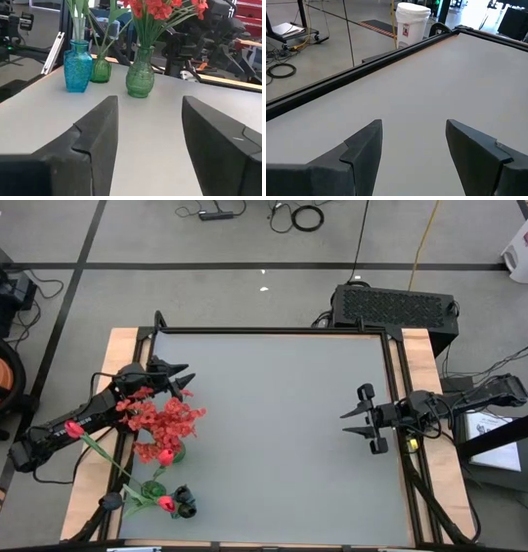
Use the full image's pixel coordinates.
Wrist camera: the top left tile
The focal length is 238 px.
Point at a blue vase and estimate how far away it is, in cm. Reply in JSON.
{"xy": [78, 67], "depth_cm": 56.1}
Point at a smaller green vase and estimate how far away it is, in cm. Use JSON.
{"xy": [101, 69], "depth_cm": 66.8}
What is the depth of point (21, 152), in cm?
35.5
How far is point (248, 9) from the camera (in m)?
3.831
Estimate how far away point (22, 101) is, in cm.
51.0
